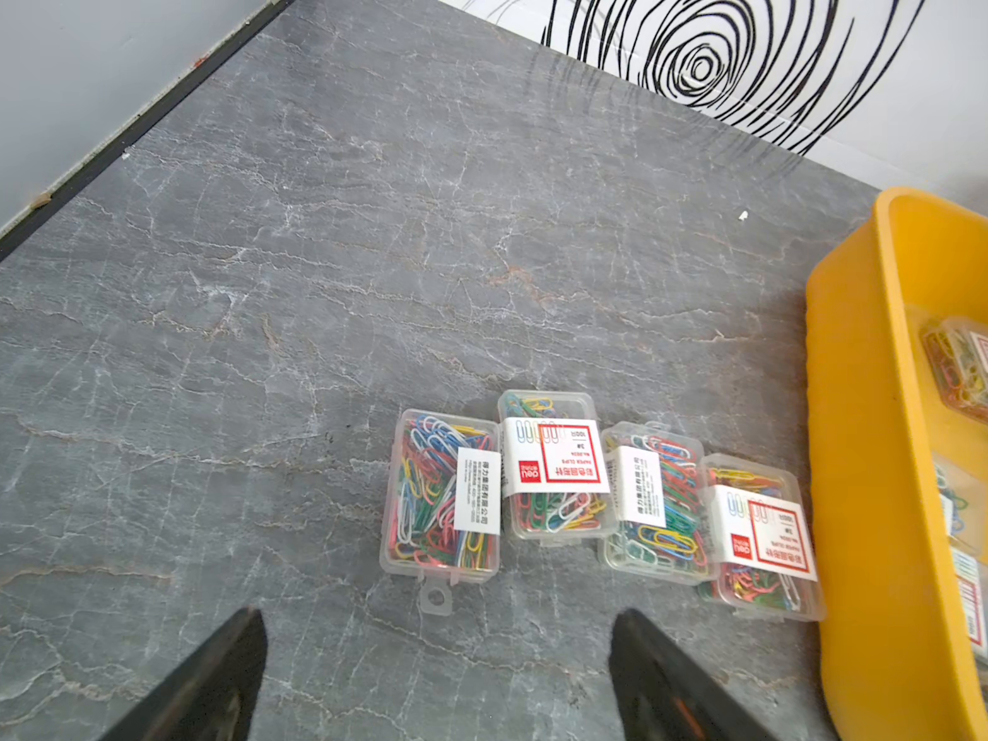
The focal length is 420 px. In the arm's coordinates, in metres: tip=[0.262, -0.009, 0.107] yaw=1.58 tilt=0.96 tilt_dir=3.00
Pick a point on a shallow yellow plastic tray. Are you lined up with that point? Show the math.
Shallow yellow plastic tray: pixel (929, 261)
Where the gripper would land if lowered straight down: (392, 620)
Error right in the image ≈ 0.374 m
Error up in the image ≈ 0.213 m
Image right, in the arm's axes = (cos(yaw), sin(yaw)) = (cos(1.58), sin(1.58)) = (-0.009, 1.000)
Image up, in the arm's axes = (-sin(yaw), cos(yaw)) = (-1.000, -0.009)
Move = error right × image right + error up × image up = 0.374 × (-0.009, 1.000) + 0.213 × (-1.000, -0.009) = (-0.216, 0.372) m
Target = tip + move = (0.262, -0.009) + (-0.216, 0.372) = (0.046, 0.363) m
Length of the move = √((-0.216)² + 0.372²) = 0.430 m
Lined up (within 0.02 m)? 0.430 ≥ 0.02, so no
